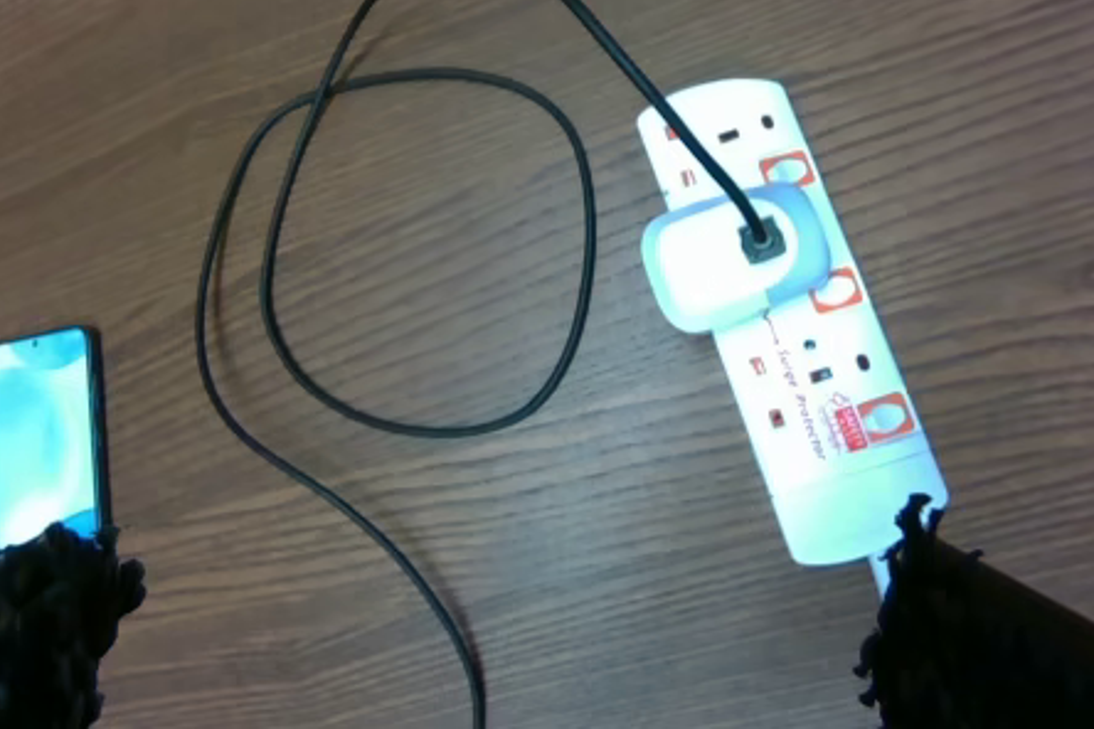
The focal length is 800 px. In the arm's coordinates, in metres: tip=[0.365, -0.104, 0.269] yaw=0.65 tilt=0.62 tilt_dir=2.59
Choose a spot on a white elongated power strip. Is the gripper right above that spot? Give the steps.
White elongated power strip: at (821, 395)
Where the gripper would land: (661, 444)
Error right in the picture ≈ 0.066 m
Error up in the picture ≈ 0.022 m
Picture right, in the arm's axes = (cos(yaw), sin(yaw)) = (cos(0.65), sin(0.65)) = (0.796, 0.605)
Picture up, in the arm's axes = (-sin(yaw), cos(yaw)) = (-0.605, 0.796)
Move = error right · picture right + error up · picture up = 0.066 · (0.796, 0.605) + 0.022 · (-0.605, 0.796) = (0.039, 0.057) m
Target = tip + move = (0.365, -0.104) + (0.039, 0.057) = (0.404, -0.047) m
Length of the move = √(0.039² + 0.057²) = 0.069 m
Lined up (within 0.02 m)? 0.069 ≥ 0.02, so no
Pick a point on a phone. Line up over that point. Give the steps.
Phone: at (45, 368)
Where the gripper would land: (661, 444)
Error right in the picture ≈ -0.341 m
Error up in the picture ≈ 0.033 m
Picture right, in the arm's axes = (cos(yaw), sin(yaw)) = (cos(0.65), sin(0.65)) = (0.796, 0.605)
Picture up, in the arm's axes = (-sin(yaw), cos(yaw)) = (-0.605, 0.796)
Move = error right · picture right + error up · picture up = -0.341 · (0.796, 0.605) + 0.033 · (-0.605, 0.796) = (-0.291, -0.180) m
Target = tip + move = (0.365, -0.104) + (-0.291, -0.180) = (0.074, -0.284) m
Length of the move = √((-0.291)² + (-0.180)²) = 0.342 m
Lined up before the move (within 0.02 m)? 0.342 ≥ 0.02, so no
